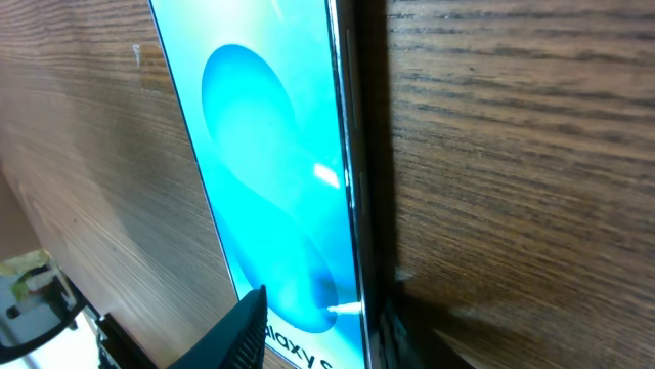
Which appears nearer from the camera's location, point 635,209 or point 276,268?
point 635,209

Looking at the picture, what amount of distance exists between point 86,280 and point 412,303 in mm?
558

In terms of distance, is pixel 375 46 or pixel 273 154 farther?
pixel 273 154

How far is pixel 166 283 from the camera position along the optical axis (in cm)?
22.9

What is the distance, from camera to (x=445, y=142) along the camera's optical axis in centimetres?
6.7

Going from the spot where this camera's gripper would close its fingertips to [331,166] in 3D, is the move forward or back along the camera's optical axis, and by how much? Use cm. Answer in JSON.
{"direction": "back", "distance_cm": 1.7}

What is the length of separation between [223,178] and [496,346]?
0.091m

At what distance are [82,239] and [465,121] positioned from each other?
1.430ft

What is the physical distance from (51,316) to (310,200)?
2371 millimetres

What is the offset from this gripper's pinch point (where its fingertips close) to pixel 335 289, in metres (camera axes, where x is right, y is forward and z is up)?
(0.003, 0.001, 0.004)

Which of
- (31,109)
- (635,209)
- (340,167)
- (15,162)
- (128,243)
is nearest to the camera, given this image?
(635,209)

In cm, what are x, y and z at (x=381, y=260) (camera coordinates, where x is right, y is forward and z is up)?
(1.6, 9.1, -2.1)

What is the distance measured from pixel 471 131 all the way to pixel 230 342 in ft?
0.201

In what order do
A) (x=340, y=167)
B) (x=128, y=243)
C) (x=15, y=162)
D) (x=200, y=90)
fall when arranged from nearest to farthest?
(x=340, y=167)
(x=200, y=90)
(x=128, y=243)
(x=15, y=162)

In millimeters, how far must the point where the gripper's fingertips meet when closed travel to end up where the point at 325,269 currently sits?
11

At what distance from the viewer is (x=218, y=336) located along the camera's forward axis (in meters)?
0.065

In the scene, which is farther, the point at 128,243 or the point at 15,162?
the point at 15,162

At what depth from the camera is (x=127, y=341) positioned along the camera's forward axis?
0.436 metres

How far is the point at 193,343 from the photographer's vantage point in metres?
0.247

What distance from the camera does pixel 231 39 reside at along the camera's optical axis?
0.082 metres

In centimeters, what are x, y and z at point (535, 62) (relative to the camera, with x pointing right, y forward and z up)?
(3.4, 5.3, 1.9)

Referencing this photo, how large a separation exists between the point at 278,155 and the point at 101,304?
1.787 ft

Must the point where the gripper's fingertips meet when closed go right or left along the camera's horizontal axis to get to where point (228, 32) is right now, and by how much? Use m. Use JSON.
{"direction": "left", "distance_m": 0.023}

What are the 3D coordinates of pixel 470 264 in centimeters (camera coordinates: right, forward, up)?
(3.3, 7.4, -1.8)

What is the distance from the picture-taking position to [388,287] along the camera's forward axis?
3.68 inches

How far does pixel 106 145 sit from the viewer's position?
0.641 feet

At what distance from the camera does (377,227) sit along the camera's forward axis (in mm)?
87
